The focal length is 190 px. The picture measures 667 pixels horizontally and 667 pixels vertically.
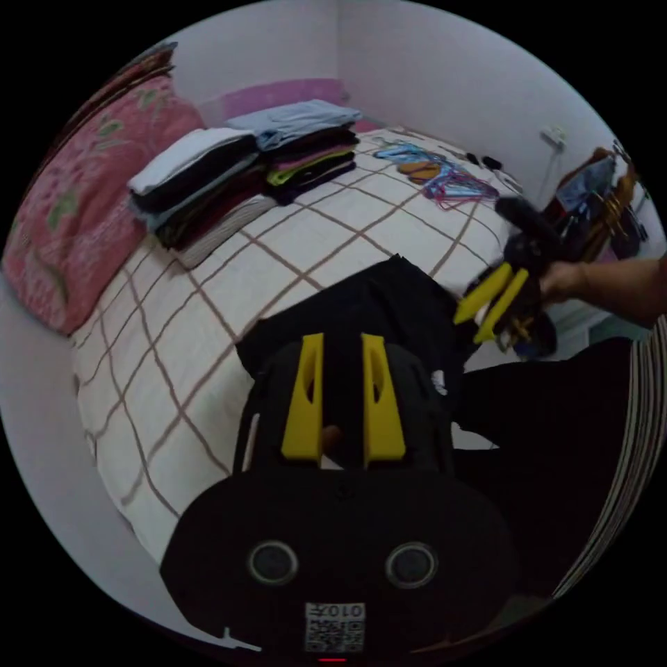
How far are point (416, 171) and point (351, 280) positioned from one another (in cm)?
82.3

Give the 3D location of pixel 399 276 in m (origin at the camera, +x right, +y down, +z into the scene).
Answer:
(0.154, -0.155, 0.456)

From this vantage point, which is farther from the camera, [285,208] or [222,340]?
[285,208]

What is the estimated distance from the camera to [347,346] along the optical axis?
1.305ft

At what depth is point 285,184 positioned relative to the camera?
568mm

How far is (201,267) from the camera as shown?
1.769 ft

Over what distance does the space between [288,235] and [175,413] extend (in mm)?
614

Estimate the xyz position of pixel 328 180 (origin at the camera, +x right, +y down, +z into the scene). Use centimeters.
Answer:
(-3.5, -69.6, 69.1)

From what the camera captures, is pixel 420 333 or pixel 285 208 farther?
pixel 285 208

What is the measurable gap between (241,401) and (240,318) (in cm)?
20.8

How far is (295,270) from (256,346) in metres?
0.23

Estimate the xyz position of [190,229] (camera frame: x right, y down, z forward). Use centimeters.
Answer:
(-45.0, -33.7, 44.0)

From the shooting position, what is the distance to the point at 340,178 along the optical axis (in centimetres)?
70.0

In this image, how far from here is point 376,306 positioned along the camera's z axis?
43.0cm

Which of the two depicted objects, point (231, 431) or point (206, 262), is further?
point (206, 262)

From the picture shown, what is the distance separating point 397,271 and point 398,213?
1.028 feet

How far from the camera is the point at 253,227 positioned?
588 mm

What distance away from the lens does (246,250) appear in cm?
54.7

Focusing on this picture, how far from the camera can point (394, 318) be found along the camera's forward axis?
41.7cm

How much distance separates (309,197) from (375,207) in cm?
26.0

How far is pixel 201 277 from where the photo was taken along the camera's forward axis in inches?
20.55
